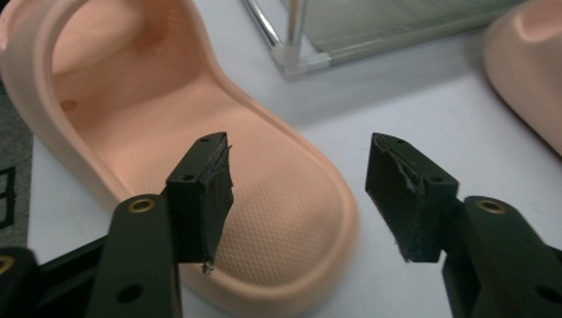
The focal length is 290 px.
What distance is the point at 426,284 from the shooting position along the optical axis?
0.143 metres

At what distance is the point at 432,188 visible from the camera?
2.92 inches

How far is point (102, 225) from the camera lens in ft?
0.494

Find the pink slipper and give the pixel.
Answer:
(200, 133)

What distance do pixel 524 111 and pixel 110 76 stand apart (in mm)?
266

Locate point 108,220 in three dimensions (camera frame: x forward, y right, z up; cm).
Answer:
(15.2, -9.2, -3.3)

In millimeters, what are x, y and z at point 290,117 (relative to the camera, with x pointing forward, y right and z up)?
(192, 7, 28)

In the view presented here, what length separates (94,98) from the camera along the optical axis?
0.547ft

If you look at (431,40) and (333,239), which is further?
(431,40)

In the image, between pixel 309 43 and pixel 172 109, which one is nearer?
pixel 172 109

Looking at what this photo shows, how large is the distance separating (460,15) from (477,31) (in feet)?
0.069

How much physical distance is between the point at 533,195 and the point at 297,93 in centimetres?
15.8

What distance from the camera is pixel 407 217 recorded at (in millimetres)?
83

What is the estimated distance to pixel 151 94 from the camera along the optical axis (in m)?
0.168

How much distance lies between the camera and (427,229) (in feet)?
0.258

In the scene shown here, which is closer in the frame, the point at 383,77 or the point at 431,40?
the point at 383,77

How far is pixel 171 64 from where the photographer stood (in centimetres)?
17.7

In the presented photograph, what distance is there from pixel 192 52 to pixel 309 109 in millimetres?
82
